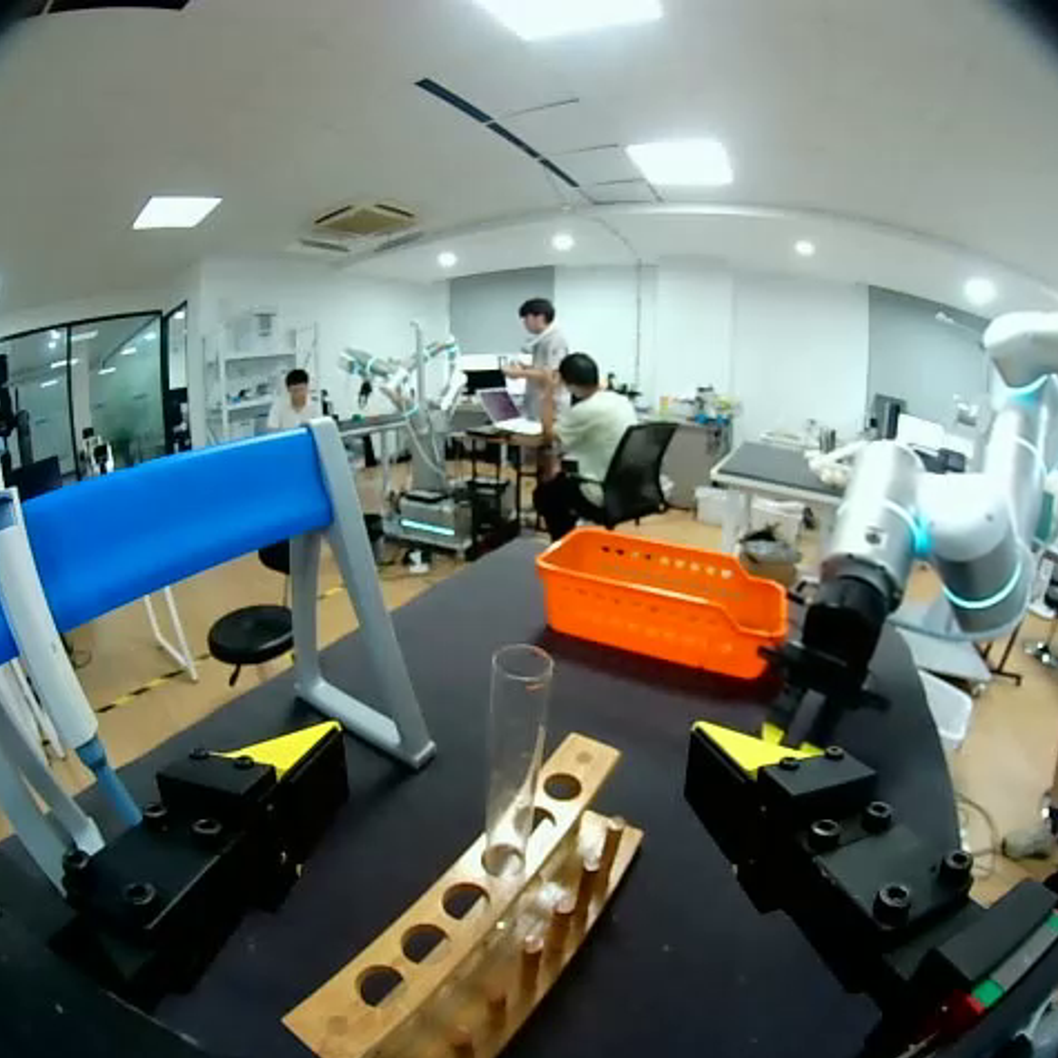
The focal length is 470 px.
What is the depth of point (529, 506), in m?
3.554
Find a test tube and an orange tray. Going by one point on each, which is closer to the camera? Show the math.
Test tube: pixel (522, 669), depth: about 16.0 cm
Orange tray: pixel (671, 602), depth: about 46.9 cm
Depths: 16.0 < 46.9
Closer to the camera: test tube
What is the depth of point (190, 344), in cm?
352.5
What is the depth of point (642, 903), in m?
0.239
